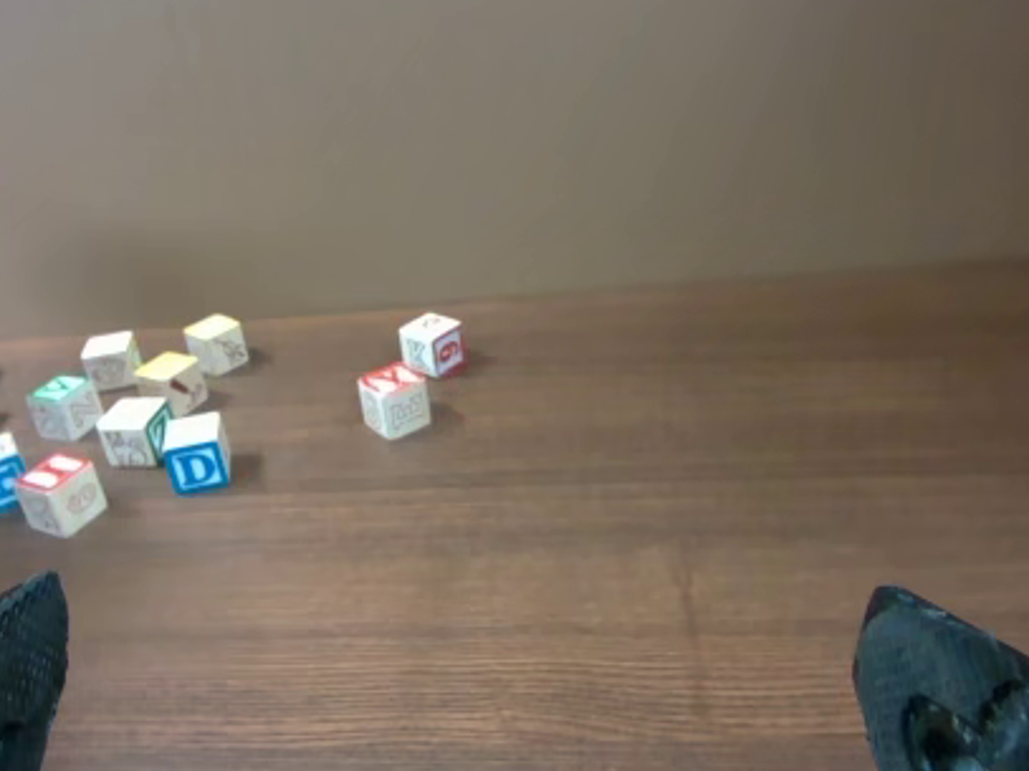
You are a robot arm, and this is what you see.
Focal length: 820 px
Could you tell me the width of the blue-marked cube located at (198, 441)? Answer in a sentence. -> The width of the blue-marked cube located at (198, 441) is 3.4 centimeters.
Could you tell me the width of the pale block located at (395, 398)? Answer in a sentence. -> The width of the pale block located at (395, 398) is 3.8 centimeters.
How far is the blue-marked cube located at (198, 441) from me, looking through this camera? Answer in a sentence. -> Looking through the camera, the blue-marked cube located at (198, 441) is about 43.7 centimeters away.
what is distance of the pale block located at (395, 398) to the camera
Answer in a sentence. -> The pale block located at (395, 398) lies at roughly 46.5 centimeters from the camera.
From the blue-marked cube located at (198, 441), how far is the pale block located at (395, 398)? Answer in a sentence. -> Taking depth into account, the blue-marked cube located at (198, 441) and the pale block located at (395, 398) are 10.9 centimeters apart.
